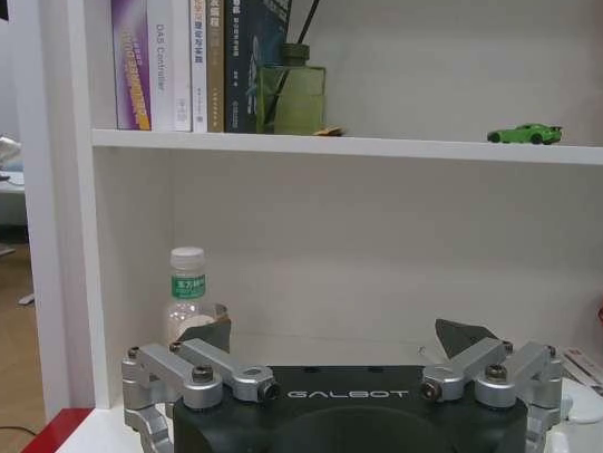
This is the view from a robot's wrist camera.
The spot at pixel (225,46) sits 0.509 m from the camera.
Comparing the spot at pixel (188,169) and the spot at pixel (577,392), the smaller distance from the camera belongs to the spot at pixel (577,392).
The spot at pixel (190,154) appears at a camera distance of 0.728 m.
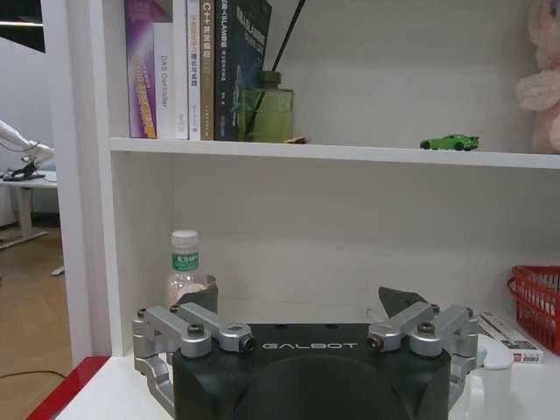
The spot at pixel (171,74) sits 0.514 m from the camera.
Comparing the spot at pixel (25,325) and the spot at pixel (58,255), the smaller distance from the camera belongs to the spot at pixel (25,325).
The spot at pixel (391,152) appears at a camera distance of 0.465 m.
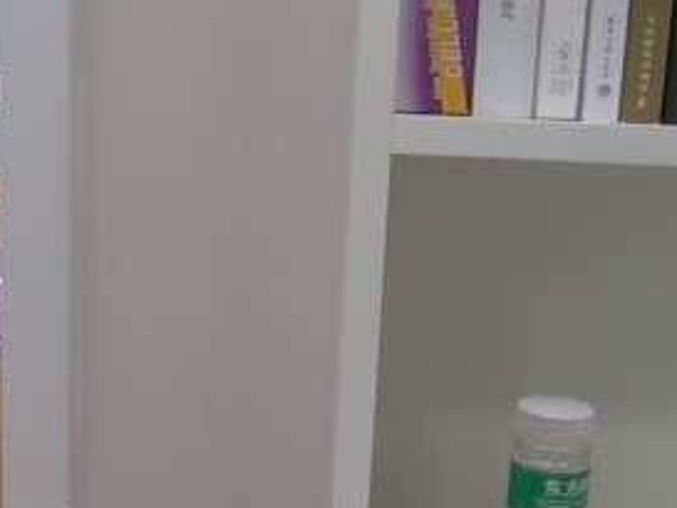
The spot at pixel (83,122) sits 0.696 m from the camera.
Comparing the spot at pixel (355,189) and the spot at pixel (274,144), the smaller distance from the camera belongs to the spot at pixel (355,189).
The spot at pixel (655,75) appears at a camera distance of 0.501 m.
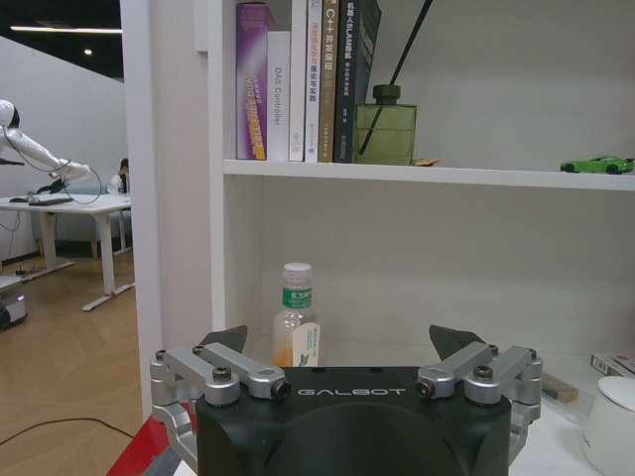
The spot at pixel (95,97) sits 4.818 m from the camera.
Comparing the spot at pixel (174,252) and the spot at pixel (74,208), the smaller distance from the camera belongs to the spot at pixel (174,252).
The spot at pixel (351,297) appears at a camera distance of 0.767 m.
